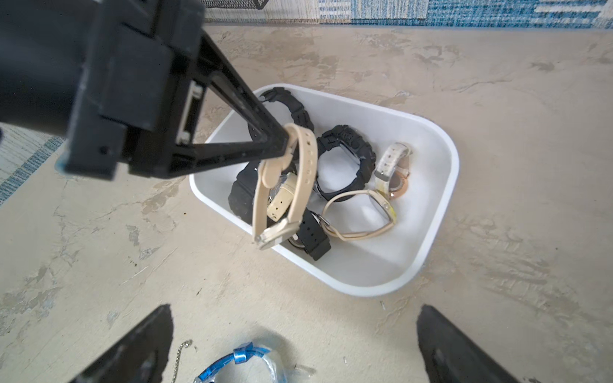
camera proximity the table at (521, 116) vs the storage box at (443, 147) = the storage box
depth reading for the blue watch at (239, 378) = 0.227 m
the spot at pixel (71, 65) depth = 0.081 m
